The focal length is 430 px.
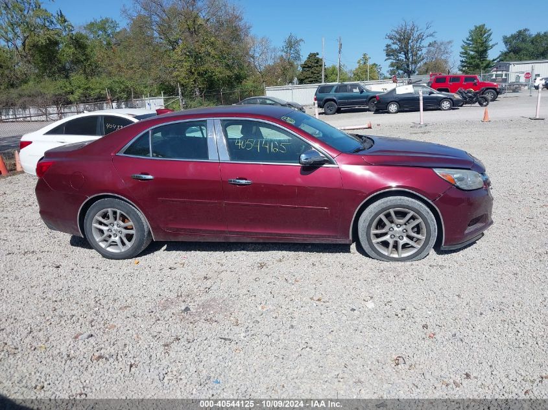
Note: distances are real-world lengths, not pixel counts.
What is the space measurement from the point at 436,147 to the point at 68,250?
15.0 ft

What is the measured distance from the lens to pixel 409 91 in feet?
61.5

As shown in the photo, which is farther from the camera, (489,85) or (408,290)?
(489,85)

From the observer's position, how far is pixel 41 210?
16.8 ft

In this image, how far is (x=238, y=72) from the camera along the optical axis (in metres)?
40.6

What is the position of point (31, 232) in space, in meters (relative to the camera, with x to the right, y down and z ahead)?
(-3.43, 0.39, 6.09)

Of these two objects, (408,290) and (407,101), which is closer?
(408,290)

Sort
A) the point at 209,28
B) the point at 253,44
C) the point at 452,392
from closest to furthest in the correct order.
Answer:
the point at 452,392 → the point at 209,28 → the point at 253,44

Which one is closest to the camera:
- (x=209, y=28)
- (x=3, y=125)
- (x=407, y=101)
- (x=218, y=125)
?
(x=218, y=125)

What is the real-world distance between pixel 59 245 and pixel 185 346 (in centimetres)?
313

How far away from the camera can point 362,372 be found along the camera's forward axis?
2881mm

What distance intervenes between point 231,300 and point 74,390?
4.72 feet

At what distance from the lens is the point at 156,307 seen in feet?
12.6

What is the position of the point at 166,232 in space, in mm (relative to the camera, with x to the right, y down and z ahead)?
(-1173, 306, 4715)

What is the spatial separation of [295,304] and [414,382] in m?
1.26

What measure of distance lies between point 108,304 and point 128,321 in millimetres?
414

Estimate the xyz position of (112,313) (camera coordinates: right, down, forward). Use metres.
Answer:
(-1.42, 0.95, 3.79)

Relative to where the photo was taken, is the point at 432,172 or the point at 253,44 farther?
the point at 253,44

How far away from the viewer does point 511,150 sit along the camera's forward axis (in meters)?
9.92

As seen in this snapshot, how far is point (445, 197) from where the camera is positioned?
413cm

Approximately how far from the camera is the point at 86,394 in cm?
282

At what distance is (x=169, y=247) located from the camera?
521 cm

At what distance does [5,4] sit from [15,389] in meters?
55.0
